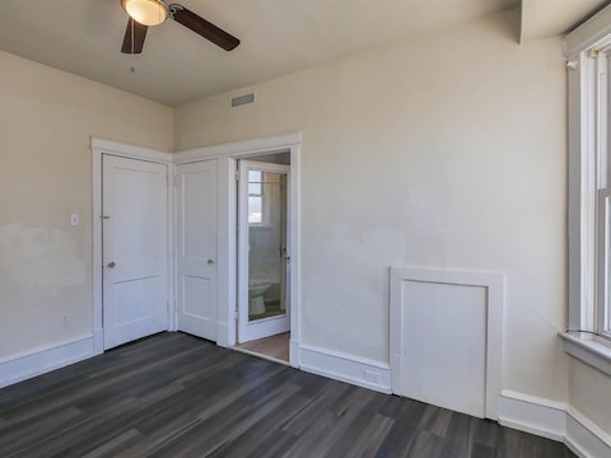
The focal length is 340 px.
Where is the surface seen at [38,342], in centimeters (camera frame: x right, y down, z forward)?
(-240, 102, 285)

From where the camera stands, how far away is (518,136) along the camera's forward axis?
2352 millimetres

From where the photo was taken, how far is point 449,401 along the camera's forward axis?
2.57m

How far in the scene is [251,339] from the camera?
12.5 feet

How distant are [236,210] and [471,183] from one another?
2280 mm

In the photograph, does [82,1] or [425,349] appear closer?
[82,1]

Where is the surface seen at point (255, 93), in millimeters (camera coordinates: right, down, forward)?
(-519, -1367, 3397)

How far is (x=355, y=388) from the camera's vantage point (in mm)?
2842

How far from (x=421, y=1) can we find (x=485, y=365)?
2441 millimetres

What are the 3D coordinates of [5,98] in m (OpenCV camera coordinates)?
(-2.50, -1.09, 2.63)

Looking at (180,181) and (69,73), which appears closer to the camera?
(69,73)

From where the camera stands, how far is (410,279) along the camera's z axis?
268cm

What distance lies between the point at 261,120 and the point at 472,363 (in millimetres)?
2732

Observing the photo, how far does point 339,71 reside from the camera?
2.95 m

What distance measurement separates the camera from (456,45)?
8.26 feet

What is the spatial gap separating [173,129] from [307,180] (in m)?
2.06

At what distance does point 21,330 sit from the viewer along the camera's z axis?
108 inches

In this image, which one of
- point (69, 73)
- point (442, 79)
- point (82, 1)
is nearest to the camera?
point (82, 1)

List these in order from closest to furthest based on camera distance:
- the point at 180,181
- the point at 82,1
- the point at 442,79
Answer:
the point at 82,1
the point at 442,79
the point at 180,181

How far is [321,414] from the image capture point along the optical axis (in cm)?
246

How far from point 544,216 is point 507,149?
49 cm

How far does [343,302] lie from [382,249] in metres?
0.58

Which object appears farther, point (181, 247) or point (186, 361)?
point (181, 247)
